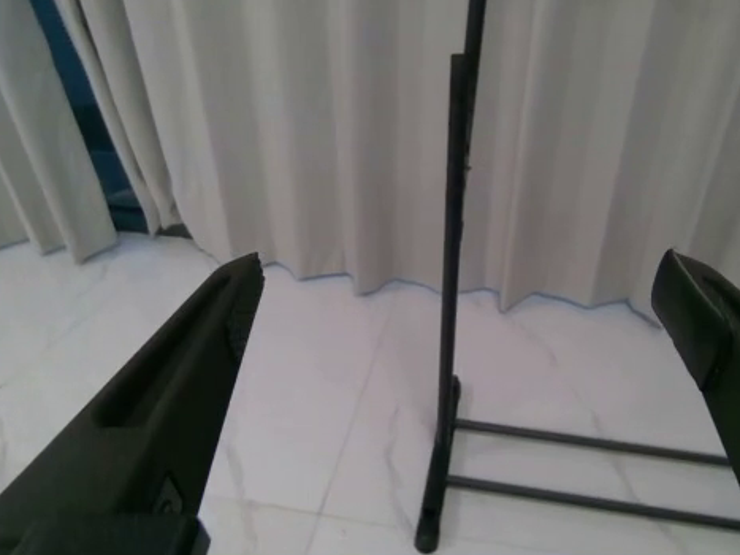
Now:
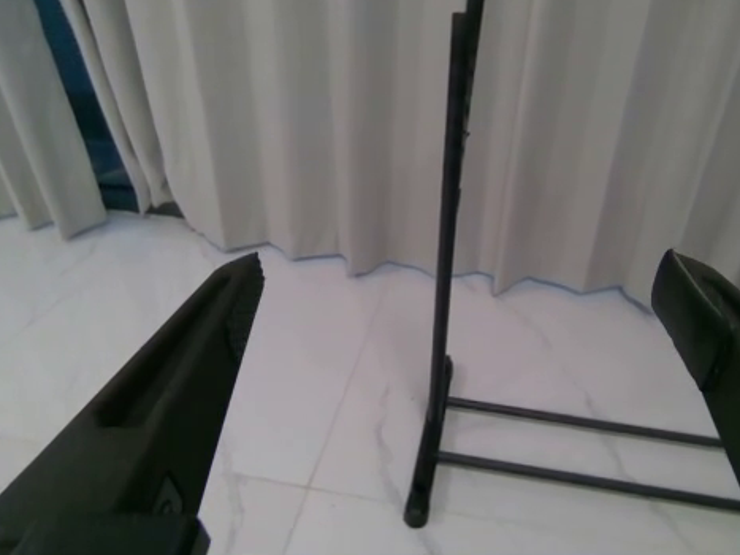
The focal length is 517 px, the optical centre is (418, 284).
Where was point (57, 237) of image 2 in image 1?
[70, 260]
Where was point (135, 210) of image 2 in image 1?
[145, 231]
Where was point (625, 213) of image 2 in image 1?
[630, 227]
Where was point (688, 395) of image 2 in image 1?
[693, 408]
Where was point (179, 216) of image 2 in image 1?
[188, 237]
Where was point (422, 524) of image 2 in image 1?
[432, 549]
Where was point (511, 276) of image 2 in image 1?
[517, 292]
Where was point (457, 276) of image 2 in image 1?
[463, 292]
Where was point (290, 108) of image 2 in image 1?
[295, 131]
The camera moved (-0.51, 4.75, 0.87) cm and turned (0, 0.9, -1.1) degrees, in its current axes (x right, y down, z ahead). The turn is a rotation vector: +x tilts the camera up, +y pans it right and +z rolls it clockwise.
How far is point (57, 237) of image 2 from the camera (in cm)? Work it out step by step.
In image 1: (70, 260)
Lens distortion: small
Corrected for the turn = (70, 260) rotated by (0, -0.9, 1.1) degrees = (59, 253)
Disparity in y = 253 - 237 = 16 px
Pixels from centre = 253 - 284 = -31 px
Depth = (focal length · move down - pixels from centre · move ahead) / disparity = (517 · 4.75 - (-31) · 0.87) / 16 = (2455.75 - (-26.97)) / 16 = 2482.72 / 16 = 155.2 cm
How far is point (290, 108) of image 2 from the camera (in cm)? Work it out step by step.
In image 1: (295, 131)
Lens distortion: small
Corrected for the turn = (295, 131) rotated by (0, -0.9, 1.1) degrees = (289, 128)
Disparity in y = 128 - 108 = 20 px
Pixels from centre = 128 - 284 = -156 px
Depth = (focal length · move down - pixels from centre · move ahead) / disparity = (517 · 4.75 - (-156) · 0.87) / 20 = (2455.75 - (-135.72)) / 20 = 2591.47 / 20 = 129.6 cm
